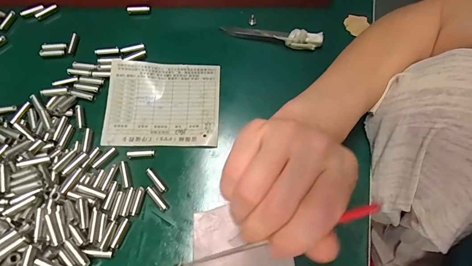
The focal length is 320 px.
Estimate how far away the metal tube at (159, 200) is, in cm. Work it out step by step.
Edge pixels: (147, 186), (166, 210)
Actual span ≈ 2.7 cm
Span in pixels = sqrt((166 - 147)^2 + (210 - 186)^2) = 31 px
Distance = focal length * actual span / span in pixels = 320 * 2.7 / 31 = 27.9 cm
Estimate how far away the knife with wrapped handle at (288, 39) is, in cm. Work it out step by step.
Edge pixels: (220, 29), (323, 34)
Actual span ≈ 10.9 cm
Span in pixels = sqrt((323 - 220)^2 + (34 - 29)^2) = 103 px
Distance = focal length * actual span / span in pixels = 320 * 10.9 / 103 = 33.9 cm
